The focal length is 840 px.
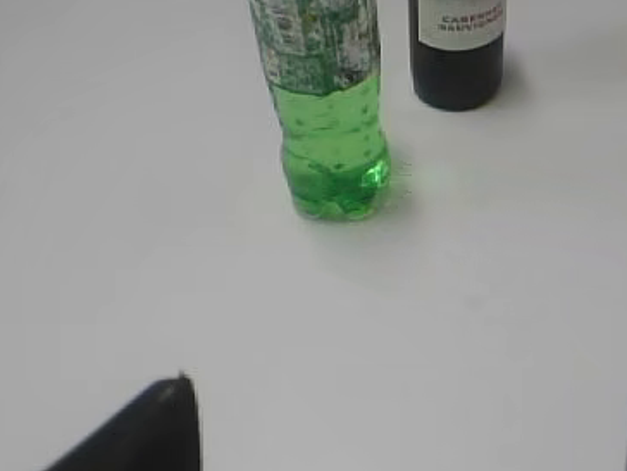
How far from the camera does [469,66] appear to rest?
1.717 feet

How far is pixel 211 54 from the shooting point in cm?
62.8

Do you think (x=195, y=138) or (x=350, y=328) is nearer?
(x=350, y=328)

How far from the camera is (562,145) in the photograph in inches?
20.70

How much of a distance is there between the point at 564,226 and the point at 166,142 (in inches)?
10.27

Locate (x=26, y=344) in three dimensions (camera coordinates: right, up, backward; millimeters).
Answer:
(-148, -56, -462)

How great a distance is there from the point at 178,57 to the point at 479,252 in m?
0.284

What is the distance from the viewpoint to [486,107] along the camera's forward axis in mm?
557

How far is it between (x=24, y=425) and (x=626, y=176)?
36.0 centimetres

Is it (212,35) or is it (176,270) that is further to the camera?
(212,35)

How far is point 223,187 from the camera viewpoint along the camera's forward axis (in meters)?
0.530

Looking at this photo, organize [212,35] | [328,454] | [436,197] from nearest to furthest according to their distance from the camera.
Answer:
[328,454] < [436,197] < [212,35]

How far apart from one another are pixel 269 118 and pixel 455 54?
0.134 m

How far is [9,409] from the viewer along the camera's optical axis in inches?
17.12

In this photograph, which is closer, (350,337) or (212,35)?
(350,337)

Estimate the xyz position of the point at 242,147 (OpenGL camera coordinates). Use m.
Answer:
(-0.046, 0.057, -0.554)

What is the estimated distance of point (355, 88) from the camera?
16.79 inches

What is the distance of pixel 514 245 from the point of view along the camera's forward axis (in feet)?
1.551

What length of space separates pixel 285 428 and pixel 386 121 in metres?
0.231

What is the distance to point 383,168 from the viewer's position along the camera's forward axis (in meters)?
0.490

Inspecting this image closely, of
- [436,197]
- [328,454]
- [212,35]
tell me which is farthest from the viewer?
[212,35]

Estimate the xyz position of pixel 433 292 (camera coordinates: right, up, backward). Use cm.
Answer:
(6.5, -3.1, -45.6)

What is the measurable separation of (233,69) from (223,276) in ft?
0.637
